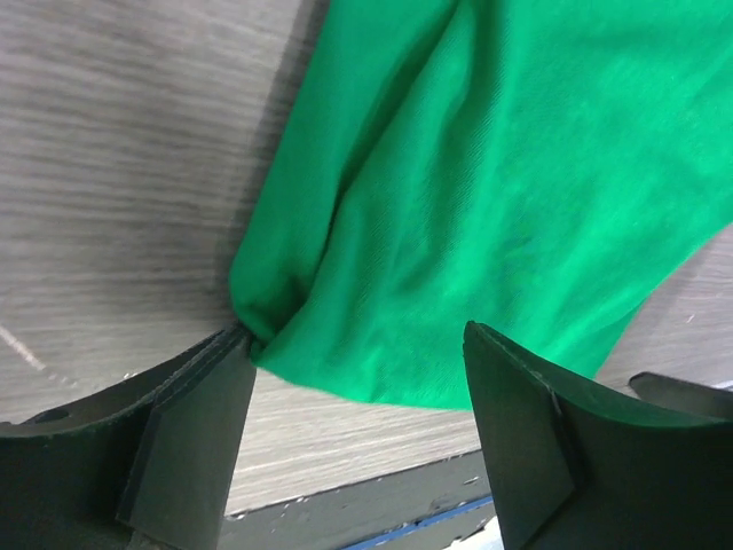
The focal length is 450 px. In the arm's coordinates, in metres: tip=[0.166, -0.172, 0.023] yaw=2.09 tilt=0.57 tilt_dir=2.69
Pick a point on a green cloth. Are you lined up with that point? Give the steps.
Green cloth: at (510, 166)
Spot straight below the gripper: (355, 329)
Gap right in the image ≈ 0.056 m
Gap up in the image ≈ 0.048 m
Image right, in the arm's axes = (cos(yaw), sin(yaw)) = (cos(2.09), sin(2.09)) = (-0.496, 0.868)
Image up, in the arm's axes = (-sin(yaw), cos(yaw)) = (-0.868, -0.496)
Move = gap right * image right + gap up * image up = 0.056 * (-0.496, 0.868) + 0.048 * (-0.868, -0.496) = (-0.069, 0.025) m
New position = tip + move = (0.166, -0.172) + (-0.069, 0.025) = (0.097, -0.147) m
Distance to move = sqrt((-0.069)^2 + 0.025^2) = 0.073 m
Lined up (within 0.02 m)? 0.073 >= 0.02, so no
